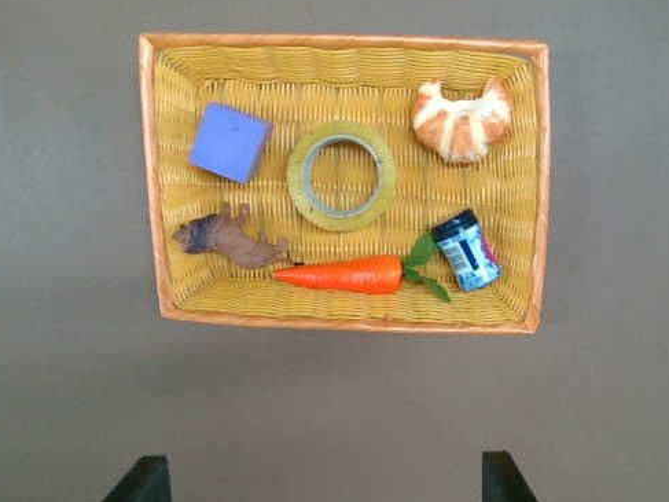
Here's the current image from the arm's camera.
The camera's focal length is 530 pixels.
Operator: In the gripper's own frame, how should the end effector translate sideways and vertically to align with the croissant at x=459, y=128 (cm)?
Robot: Move 11.0 centimeters to the right and 15.4 centimeters up.
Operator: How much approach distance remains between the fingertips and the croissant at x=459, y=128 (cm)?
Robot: The croissant at x=459, y=128: 38.3 centimeters.
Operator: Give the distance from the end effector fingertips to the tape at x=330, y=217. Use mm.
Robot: 406 millimeters from the fingertips.
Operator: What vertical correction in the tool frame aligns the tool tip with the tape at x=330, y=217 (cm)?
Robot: The TCP, moving up or down in the gripper frame to center on the tape at x=330, y=217, needs to go 6.5 centimeters up.
